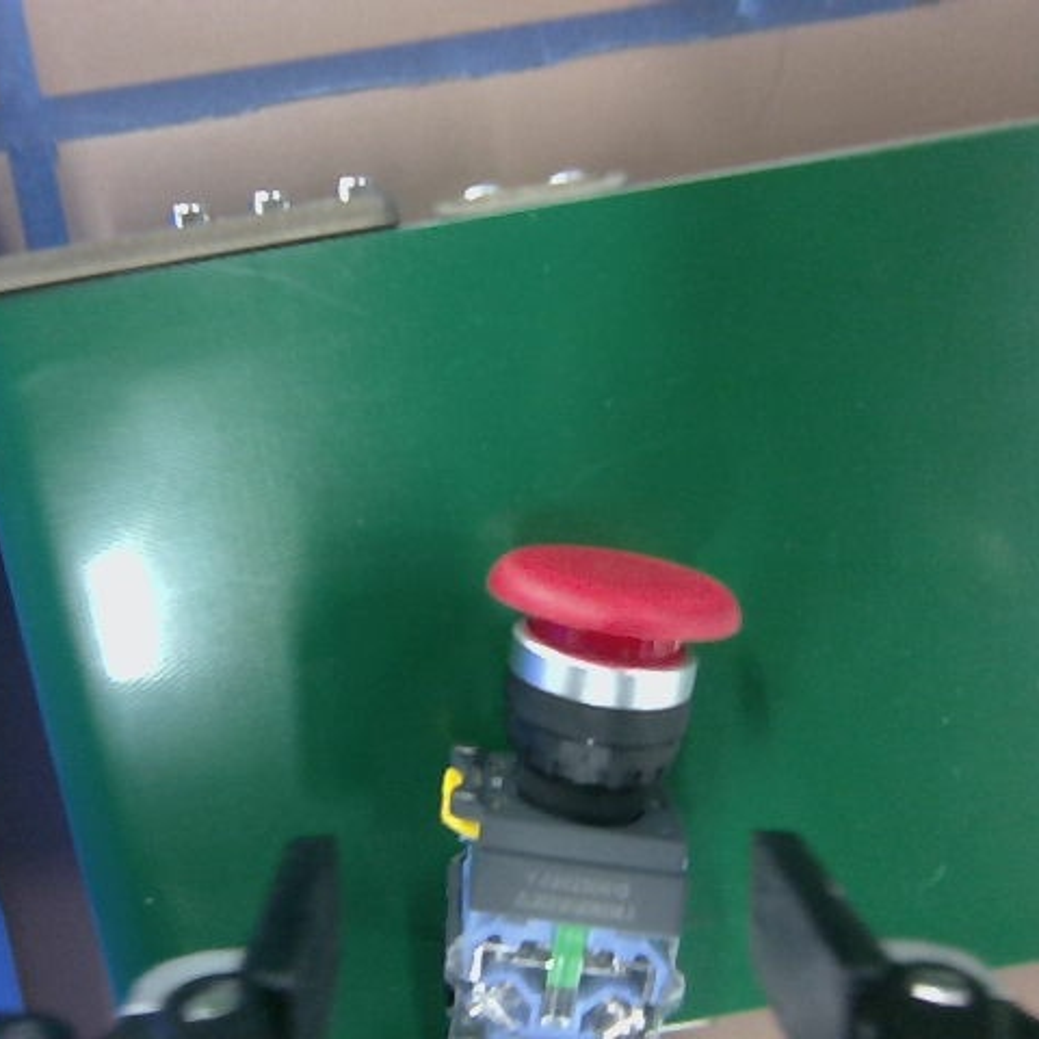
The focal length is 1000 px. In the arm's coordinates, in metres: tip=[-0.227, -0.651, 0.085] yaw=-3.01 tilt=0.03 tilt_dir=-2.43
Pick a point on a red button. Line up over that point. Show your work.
Red button: pixel (600, 605)
Where the gripper would land: (538, 883)
Offset right in the picture: about 0.010 m
Offset up in the picture: about 0.045 m
Picture right, in the arm's axes = (cos(yaw), sin(yaw)) = (cos(-3.01), sin(-3.01)) = (-0.991, -0.131)
Picture up, in the arm's axes = (-sin(yaw), cos(yaw)) = (0.131, -0.991)
Move = offset right * picture right + offset up * picture up = 0.010 * (-0.991, -0.131) + 0.045 * (0.131, -0.991) = (-0.004, -0.046) m
Target = tip + move = (-0.227, -0.651) + (-0.004, -0.046) = (-0.231, -0.697) m
Length of the move = sqrt((-0.004)^2 + (-0.046)^2) = 0.046 m
Lined up to begin with (within 0.02 m)? 0.046 >= 0.02, so no
